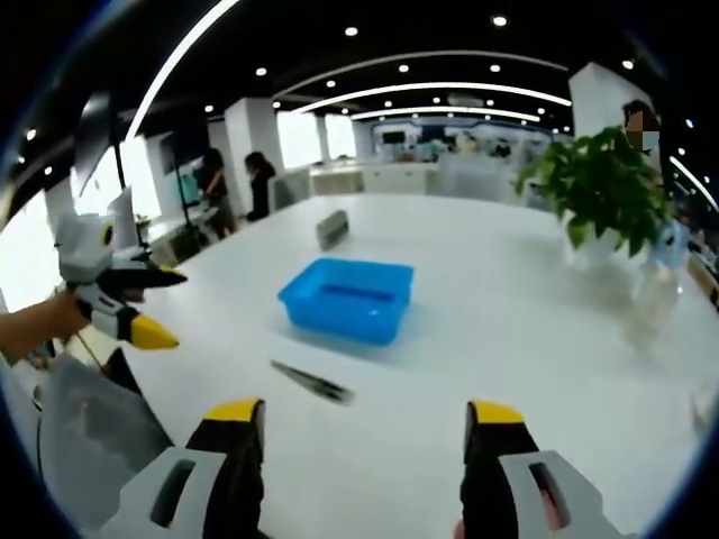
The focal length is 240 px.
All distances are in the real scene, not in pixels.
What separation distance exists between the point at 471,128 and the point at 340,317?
5799 mm

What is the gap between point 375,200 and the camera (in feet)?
3.288

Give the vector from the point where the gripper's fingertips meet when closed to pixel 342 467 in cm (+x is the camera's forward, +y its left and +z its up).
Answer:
(4.1, 2.3, -10.1)

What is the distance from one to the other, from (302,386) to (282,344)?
0.083 metres

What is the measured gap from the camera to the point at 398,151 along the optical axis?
4804 millimetres

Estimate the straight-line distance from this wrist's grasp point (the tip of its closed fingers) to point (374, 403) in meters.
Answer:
0.116

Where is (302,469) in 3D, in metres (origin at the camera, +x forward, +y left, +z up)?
(0.164, 0.055, -0.168)

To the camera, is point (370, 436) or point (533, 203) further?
point (533, 203)

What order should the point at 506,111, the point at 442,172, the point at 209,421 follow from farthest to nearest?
1. the point at 506,111
2. the point at 442,172
3. the point at 209,421

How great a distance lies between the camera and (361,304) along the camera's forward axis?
370mm

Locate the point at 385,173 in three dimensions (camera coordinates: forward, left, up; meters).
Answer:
(2.557, -0.269, 1.315)

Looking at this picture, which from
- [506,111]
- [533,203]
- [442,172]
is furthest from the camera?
[506,111]

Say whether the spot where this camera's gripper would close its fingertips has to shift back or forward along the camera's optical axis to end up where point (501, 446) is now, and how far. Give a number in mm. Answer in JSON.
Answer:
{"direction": "back", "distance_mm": 46}

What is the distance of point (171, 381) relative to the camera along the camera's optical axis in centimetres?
24.8

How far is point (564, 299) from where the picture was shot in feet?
1.023

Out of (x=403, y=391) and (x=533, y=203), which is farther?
(x=533, y=203)

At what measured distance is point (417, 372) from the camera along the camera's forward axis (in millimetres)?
253

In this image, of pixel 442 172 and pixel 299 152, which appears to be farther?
pixel 299 152

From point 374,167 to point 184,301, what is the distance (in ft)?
8.697

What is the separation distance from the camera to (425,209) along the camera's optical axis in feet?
2.674

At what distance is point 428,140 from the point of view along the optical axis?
4.622 m

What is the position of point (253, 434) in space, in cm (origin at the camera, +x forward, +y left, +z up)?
(9.5, 5.6, -7.6)

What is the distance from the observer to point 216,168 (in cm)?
193.0

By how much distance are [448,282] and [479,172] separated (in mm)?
1374

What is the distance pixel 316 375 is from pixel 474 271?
1.118 feet

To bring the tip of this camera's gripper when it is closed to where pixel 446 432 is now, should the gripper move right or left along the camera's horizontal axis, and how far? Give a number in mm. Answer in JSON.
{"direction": "right", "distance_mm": 75}

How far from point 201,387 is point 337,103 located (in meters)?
6.270
